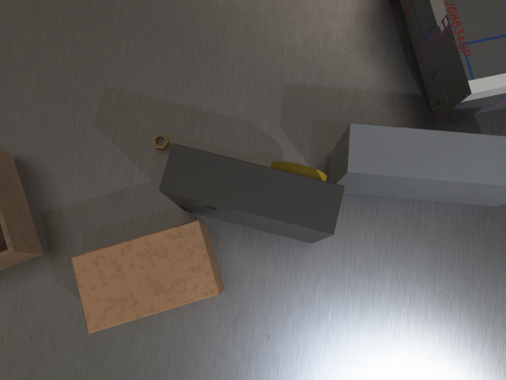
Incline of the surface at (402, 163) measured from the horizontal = 0 deg
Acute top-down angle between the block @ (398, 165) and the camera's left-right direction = 5 deg
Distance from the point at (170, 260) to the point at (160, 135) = 9.6 cm
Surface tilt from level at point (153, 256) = 0 deg
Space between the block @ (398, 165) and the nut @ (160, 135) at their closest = 10.8 cm
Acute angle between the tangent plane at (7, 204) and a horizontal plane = 90 deg
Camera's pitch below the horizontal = 80 deg
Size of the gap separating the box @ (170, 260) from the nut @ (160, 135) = 5.8 cm
